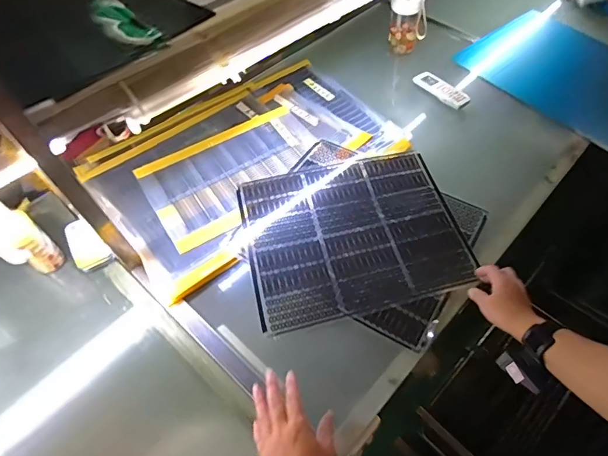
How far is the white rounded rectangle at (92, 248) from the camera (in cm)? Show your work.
Edge pixels: (72, 222), (99, 267)
True span ≈ 10.0 cm
Apparent span = √((99 − 72)² + (267 − 222)²) = 52 px
Focal length ≈ 410 px
Depth = focal length × true span / apparent span = 410 × 10.0 / 52 = 78.8 cm
